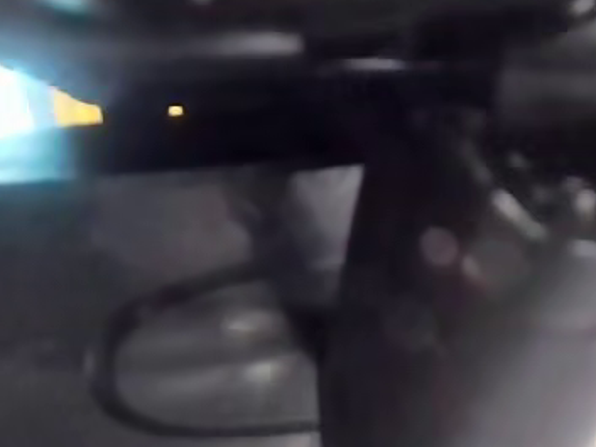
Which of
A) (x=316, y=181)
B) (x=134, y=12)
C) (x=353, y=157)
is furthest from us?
(x=316, y=181)

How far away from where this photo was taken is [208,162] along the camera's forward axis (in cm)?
8.2

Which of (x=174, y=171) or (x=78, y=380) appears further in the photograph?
(x=78, y=380)

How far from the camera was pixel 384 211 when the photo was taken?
0.067 meters

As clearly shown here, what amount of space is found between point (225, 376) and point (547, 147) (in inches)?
3.60

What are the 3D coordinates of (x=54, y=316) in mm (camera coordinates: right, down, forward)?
(-54, 21, 107)

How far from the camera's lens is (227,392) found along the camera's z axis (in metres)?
0.124

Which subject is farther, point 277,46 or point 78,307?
point 78,307

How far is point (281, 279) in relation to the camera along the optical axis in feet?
0.368

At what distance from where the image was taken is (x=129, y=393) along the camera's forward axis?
0.119 metres

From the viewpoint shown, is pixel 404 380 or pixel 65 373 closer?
pixel 404 380

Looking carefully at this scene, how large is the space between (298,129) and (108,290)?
0.057 metres

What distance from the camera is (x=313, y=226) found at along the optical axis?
4.23 inches

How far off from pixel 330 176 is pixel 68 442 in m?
0.095

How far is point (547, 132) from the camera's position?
5.6cm

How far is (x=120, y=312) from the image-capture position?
0.109m

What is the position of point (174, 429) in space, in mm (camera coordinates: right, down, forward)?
(-32, 54, 128)

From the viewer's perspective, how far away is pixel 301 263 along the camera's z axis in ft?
0.365

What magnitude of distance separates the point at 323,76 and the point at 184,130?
3.0 cm

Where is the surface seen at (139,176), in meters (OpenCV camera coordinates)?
(-0.026, -0.008, 0.079)

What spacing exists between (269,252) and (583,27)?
0.070m

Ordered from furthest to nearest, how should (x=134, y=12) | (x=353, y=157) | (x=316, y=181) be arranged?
1. (x=316, y=181)
2. (x=353, y=157)
3. (x=134, y=12)
